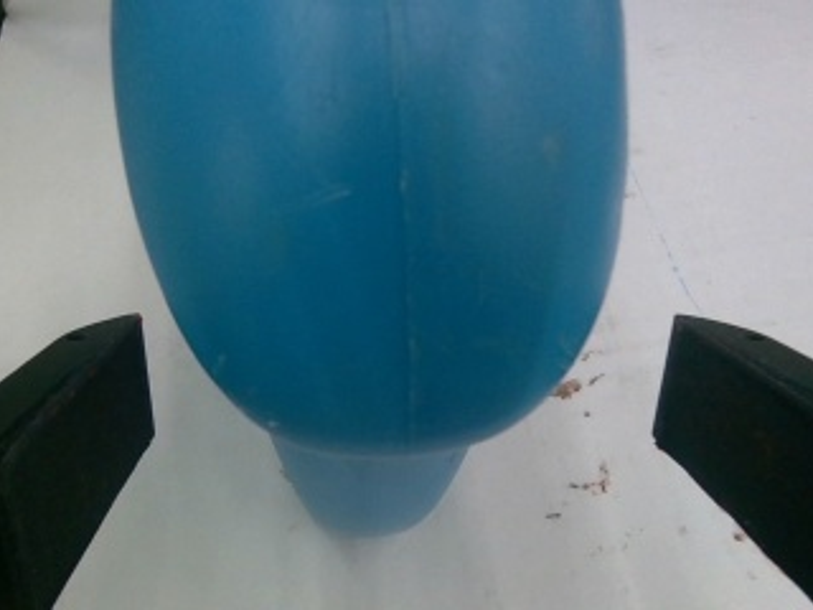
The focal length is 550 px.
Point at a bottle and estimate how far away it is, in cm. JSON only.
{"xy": [372, 230], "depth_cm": 4.3}
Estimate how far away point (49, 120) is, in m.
0.264
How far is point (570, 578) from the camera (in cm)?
17.4
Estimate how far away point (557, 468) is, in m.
0.189
